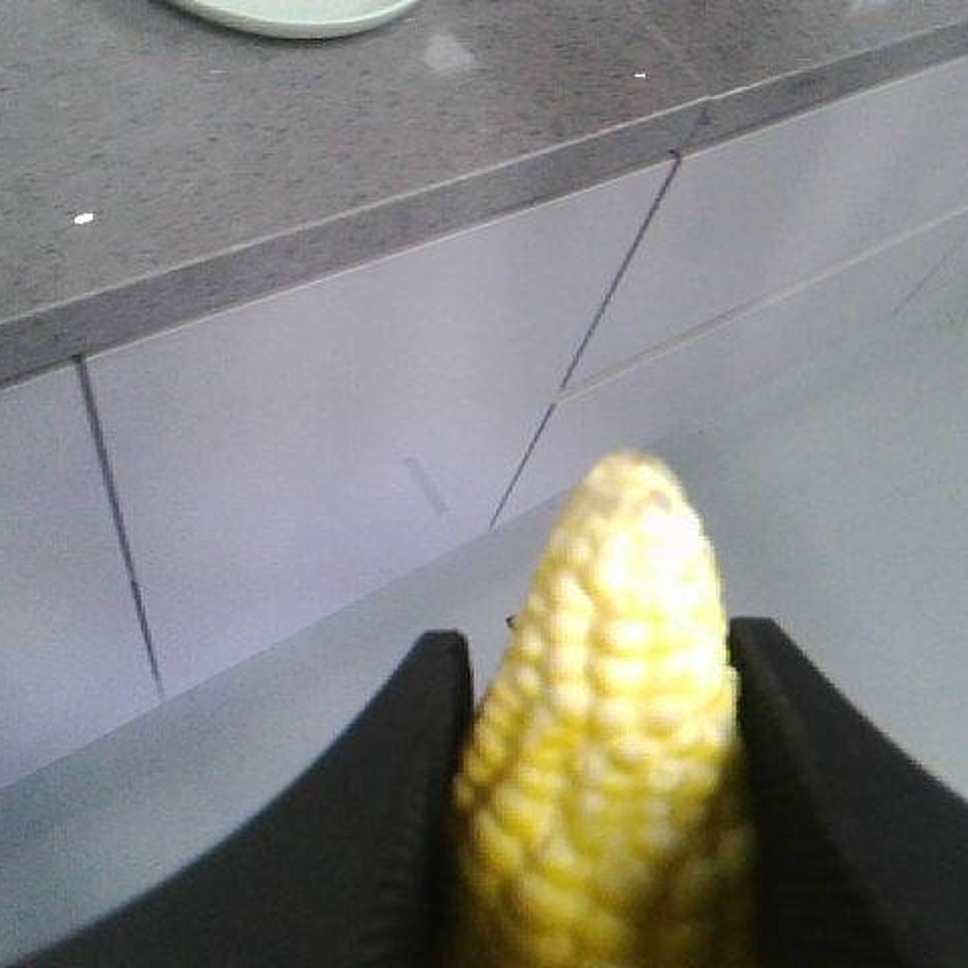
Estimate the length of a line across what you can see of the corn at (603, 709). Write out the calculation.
Real span: about 2.4 cm
Edges: (478, 709), (735, 709)
Apparent span = 735 - 478 = 257 px
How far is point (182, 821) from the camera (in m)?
1.089
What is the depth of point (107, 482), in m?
0.591
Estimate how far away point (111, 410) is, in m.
0.529
